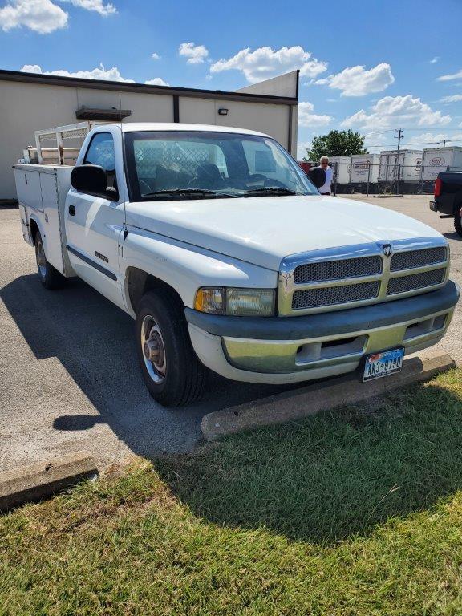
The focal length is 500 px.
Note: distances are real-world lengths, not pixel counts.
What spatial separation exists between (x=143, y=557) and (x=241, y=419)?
1170 millimetres

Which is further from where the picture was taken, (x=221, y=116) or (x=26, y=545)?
(x=221, y=116)

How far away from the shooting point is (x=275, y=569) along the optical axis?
2.17m

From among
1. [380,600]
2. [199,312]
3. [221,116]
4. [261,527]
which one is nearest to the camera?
[380,600]

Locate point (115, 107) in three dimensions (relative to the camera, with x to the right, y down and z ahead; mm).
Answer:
(-4812, -8342, 20703)

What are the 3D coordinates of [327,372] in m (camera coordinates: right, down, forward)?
(0.58, 0.39, 3.00)

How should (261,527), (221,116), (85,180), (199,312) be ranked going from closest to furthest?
(261,527) < (199,312) < (85,180) < (221,116)

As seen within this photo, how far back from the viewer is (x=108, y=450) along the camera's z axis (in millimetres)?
3129

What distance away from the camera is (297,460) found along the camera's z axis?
289cm

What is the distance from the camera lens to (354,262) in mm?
2941

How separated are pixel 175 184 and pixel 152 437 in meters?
1.95

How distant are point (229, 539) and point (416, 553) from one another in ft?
2.78

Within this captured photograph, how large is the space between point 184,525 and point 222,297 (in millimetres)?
1200

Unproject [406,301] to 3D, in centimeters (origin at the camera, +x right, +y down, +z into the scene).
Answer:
(115, -4, 327)

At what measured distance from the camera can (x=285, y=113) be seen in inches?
967

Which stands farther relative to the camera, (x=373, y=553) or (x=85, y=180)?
(x=85, y=180)

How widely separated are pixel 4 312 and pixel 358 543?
488 cm

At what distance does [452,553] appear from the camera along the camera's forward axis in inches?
89.0

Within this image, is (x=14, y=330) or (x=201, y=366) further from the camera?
(x=14, y=330)

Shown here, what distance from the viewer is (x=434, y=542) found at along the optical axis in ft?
7.61

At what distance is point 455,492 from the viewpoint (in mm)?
2666

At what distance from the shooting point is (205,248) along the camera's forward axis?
3.05 metres

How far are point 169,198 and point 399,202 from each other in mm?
23242
